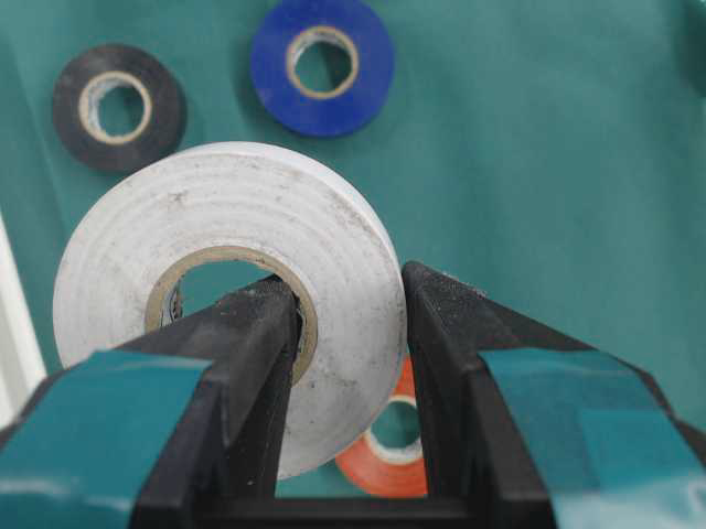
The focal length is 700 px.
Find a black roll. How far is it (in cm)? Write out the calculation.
Position in the image: (102, 68)
Endpoints: (59, 136), (174, 79)
Apparent span = √((174 - 59)² + (136 - 79)²) = 128 px
True span ≈ 6.8 cm
Distance = focal length · true span / apparent span = 700 · 6.8 / 128 = 37.2 cm
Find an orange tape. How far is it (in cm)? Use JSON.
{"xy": [386, 476], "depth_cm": 37.6}
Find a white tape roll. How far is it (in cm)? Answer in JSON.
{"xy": [263, 204], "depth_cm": 14.0}
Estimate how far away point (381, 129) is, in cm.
38.6
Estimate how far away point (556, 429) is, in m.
0.086
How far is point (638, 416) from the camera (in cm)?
8.7
